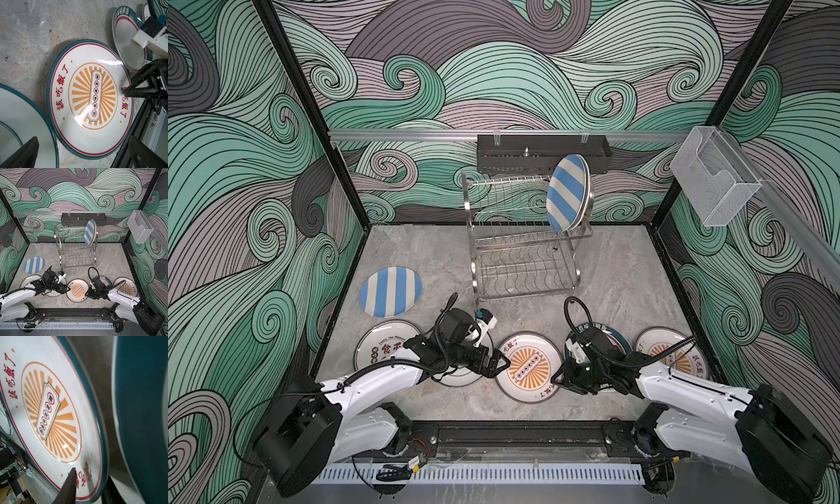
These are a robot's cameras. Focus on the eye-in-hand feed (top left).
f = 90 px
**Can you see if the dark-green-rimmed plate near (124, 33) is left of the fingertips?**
Nope

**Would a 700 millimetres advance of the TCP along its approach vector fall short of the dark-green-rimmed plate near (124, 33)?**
Nope

